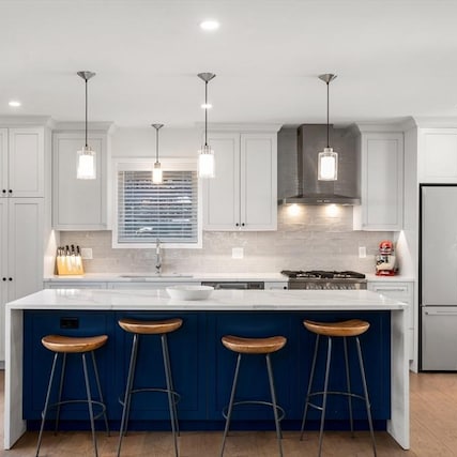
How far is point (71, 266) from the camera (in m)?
5.633
